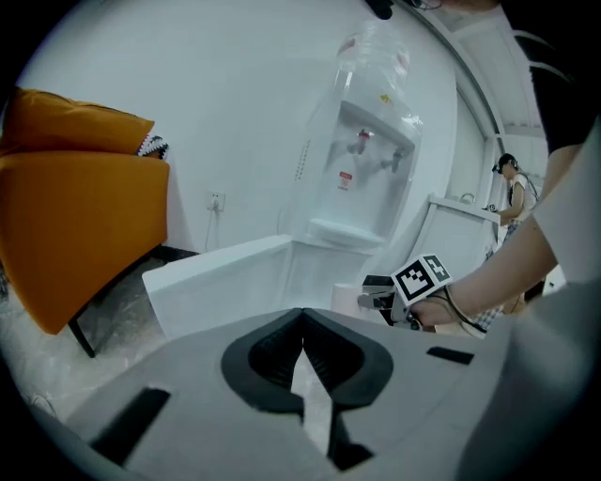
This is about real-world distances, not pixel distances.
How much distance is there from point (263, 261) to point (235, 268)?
7.4 cm

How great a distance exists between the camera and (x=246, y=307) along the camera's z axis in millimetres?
271

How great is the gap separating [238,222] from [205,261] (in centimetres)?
52.3

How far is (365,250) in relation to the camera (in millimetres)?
368

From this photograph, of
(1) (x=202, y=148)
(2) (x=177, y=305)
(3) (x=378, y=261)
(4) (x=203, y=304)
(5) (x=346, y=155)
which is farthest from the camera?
(3) (x=378, y=261)

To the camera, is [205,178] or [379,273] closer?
[205,178]

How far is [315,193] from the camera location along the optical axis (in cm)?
30.5

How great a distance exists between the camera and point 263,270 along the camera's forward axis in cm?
28.1

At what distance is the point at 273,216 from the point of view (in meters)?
0.667

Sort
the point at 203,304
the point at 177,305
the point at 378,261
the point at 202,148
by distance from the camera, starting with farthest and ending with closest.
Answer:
1. the point at 378,261
2. the point at 202,148
3. the point at 203,304
4. the point at 177,305

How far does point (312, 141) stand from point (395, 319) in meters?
0.388

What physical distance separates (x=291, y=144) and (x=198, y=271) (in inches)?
24.70

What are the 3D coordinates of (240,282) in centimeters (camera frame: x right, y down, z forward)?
(-10.4, 7.3, 22.7)

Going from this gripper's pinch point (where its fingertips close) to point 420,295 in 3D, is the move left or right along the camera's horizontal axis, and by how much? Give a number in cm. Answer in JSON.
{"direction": "right", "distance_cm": 18.8}

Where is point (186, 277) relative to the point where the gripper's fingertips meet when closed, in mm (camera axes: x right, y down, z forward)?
(-135, -12, 19)

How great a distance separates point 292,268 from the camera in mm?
395

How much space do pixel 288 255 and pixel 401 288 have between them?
9.96 inches

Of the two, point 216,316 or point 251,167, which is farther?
point 251,167

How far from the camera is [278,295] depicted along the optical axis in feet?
1.306

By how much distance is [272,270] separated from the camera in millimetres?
319

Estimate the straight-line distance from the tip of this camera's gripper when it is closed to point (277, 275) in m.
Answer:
0.253

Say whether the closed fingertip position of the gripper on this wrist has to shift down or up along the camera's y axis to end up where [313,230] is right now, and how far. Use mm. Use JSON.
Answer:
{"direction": "up", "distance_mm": 74}

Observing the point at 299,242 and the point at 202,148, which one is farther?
the point at 202,148

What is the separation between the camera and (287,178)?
0.614 m

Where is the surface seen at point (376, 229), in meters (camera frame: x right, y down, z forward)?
(0.217, -0.029, 0.384)

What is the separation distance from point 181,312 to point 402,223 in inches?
44.76

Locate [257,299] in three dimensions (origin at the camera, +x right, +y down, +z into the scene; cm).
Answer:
(-10.1, 13.7, 30.6)
